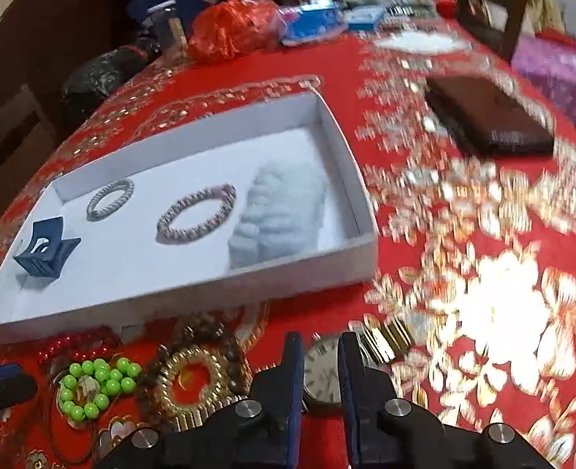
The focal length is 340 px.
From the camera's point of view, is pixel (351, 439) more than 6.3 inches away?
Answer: Nope
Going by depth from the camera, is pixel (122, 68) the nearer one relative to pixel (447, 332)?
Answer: Nope
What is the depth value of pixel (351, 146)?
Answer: Around 11.4 inches
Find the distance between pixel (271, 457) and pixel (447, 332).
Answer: Around 4.9 inches
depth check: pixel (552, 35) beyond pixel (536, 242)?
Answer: Yep
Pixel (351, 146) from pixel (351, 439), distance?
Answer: Around 10.2 inches
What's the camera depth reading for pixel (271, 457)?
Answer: Around 2.4 inches
